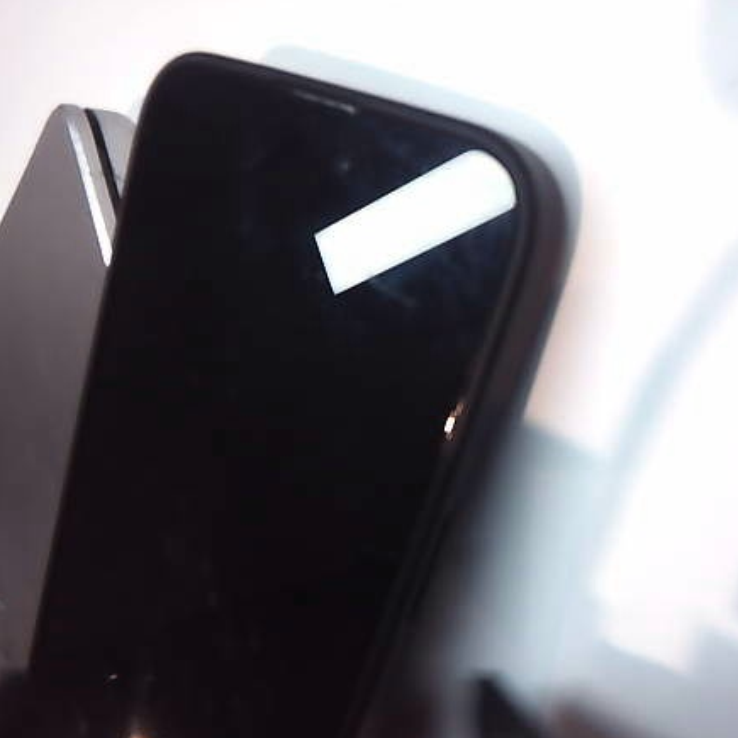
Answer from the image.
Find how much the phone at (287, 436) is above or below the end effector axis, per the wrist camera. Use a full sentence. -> In tool coordinates, the vertical delta from the gripper's pointing axis to the phone at (287, 436) is 1.5 cm up.
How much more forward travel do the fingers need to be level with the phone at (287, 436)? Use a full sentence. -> For the fingertips to be even with the phone at (287, 436), the arm must advance 3.6 cm.
